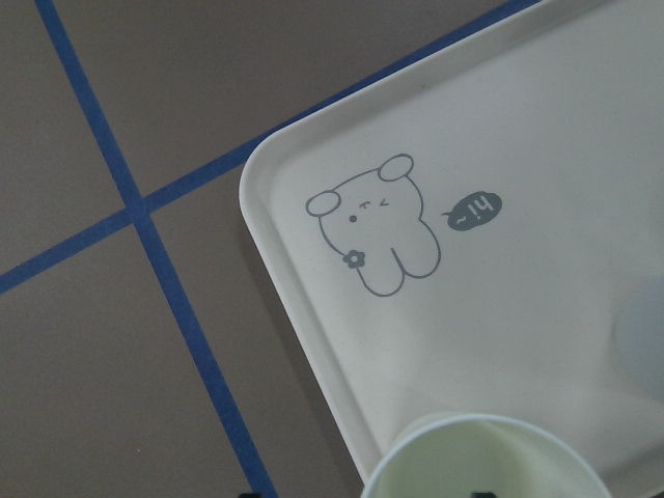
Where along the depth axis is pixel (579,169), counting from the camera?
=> Around 9.4 in
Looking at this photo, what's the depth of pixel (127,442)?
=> Around 9.3 in
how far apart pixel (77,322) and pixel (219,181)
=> Around 4.1 in
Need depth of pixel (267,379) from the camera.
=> Around 9.3 in
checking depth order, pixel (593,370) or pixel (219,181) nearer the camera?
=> Pixel (593,370)
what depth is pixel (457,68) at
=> Around 10.0 in
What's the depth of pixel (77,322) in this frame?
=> Around 9.9 in
